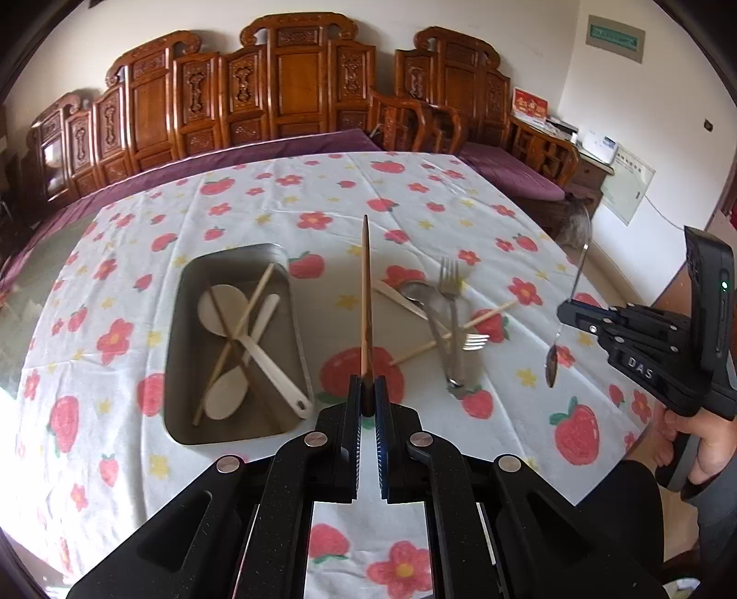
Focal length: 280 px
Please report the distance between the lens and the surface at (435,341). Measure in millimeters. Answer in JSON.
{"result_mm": 295}

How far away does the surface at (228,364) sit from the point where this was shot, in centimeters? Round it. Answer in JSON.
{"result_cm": 25}

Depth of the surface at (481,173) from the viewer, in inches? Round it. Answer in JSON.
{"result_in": 34}

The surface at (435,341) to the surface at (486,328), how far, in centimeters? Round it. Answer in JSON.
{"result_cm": 7}

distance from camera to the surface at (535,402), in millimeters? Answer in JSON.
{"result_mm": 255}

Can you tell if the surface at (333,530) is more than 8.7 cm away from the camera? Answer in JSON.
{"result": true}

